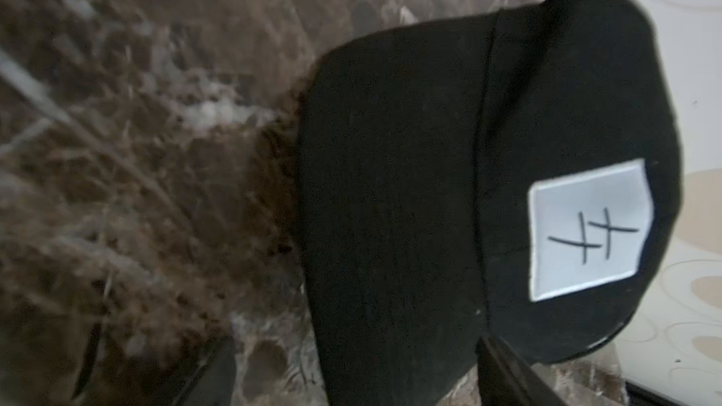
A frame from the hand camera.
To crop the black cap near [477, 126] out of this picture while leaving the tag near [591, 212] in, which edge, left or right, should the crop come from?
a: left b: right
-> a
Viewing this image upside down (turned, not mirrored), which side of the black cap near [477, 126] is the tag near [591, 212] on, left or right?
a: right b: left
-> b
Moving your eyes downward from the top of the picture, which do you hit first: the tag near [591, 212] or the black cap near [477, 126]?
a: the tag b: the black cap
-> b
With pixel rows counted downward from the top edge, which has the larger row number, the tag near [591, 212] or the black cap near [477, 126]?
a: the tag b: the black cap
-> a
